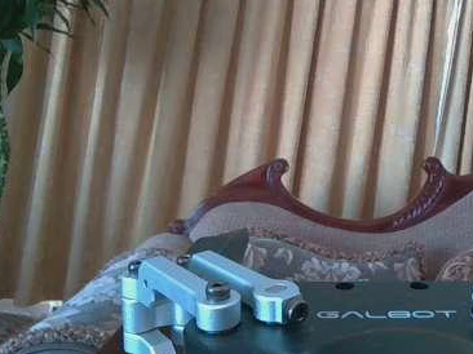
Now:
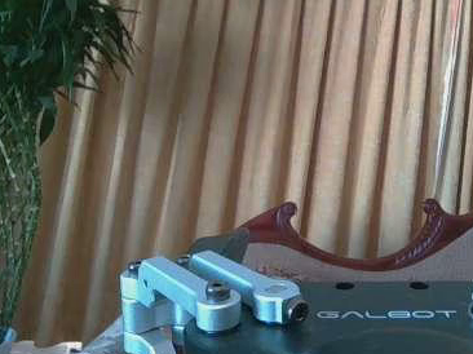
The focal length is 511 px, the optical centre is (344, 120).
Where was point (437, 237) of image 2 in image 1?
[438, 198]
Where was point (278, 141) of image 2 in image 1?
[269, 94]
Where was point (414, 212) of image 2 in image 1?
[413, 171]
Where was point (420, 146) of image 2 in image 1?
[421, 102]
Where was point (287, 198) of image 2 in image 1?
[278, 155]
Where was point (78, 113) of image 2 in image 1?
[52, 60]
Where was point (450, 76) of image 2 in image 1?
[454, 28]
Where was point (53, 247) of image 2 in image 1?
[30, 203]
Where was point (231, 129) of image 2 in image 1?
[220, 81]
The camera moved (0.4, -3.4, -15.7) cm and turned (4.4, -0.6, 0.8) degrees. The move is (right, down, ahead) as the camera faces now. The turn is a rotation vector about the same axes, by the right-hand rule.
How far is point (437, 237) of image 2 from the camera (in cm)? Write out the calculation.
Same point in image 1: (438, 198)
Lens distortion: small
Corrected for the turn = (438, 198) rotated by (-4.4, 0.6, -0.8) degrees = (446, 238)
Parallax in x = 446 - 437 = 9 px, too small to triangulate
Depth by eye ≈ 202.4 cm
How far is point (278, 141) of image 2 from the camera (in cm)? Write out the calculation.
Same point in image 1: (269, 94)
Lens distortion: small
Corrected for the turn = (269, 94) rotated by (-4.4, 0.6, -0.8) degrees = (274, 134)
Parallax in y = 134 - 141 = -7 px, too small to triangulate
Depth by eye ≈ 252.7 cm
